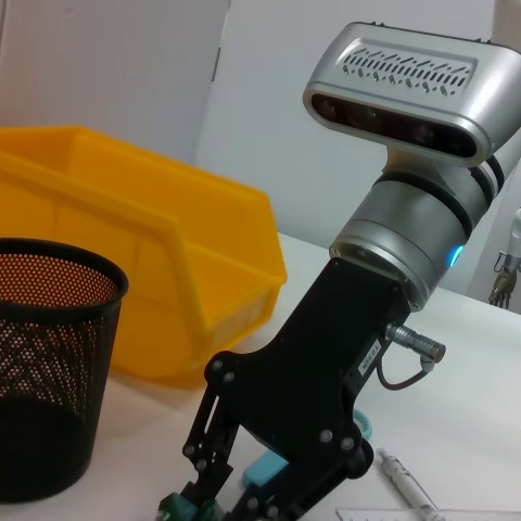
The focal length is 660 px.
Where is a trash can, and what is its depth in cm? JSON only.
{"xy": [55, 331], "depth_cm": 29.3}
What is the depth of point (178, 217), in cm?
54.2
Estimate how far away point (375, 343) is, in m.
0.292
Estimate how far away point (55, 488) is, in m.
0.330
